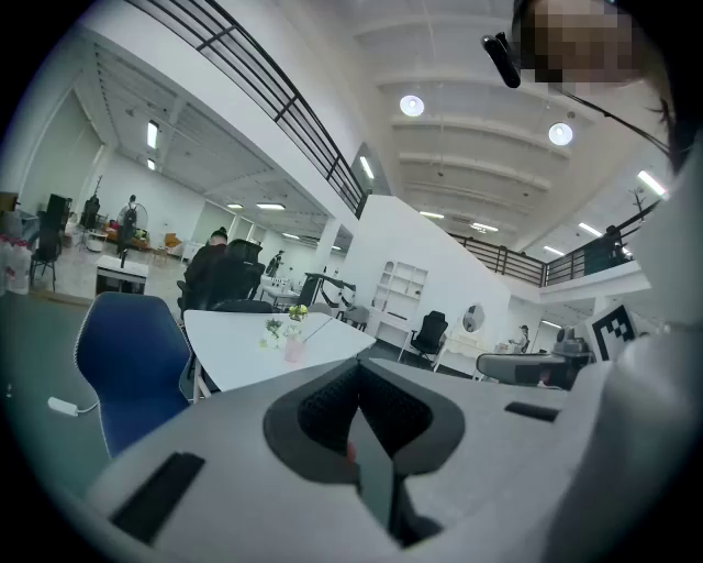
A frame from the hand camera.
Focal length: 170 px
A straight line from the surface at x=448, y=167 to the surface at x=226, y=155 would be 6.22 metres long.
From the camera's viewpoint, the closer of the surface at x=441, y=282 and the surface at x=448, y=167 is the surface at x=441, y=282.
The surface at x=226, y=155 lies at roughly 2.15 metres from the camera.
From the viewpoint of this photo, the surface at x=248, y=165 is 2.42 metres away.
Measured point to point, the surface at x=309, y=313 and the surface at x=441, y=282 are 2.88 metres apart.
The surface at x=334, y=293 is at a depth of 2.85 metres.
